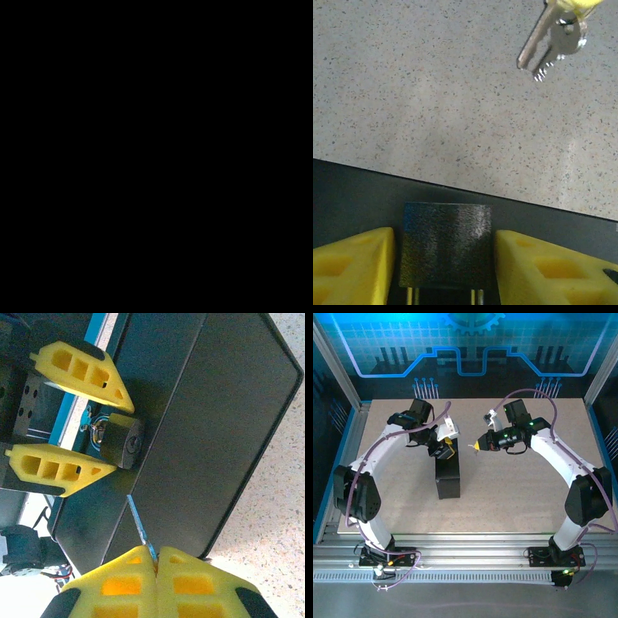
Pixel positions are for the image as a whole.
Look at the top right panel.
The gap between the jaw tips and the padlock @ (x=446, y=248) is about 1cm.
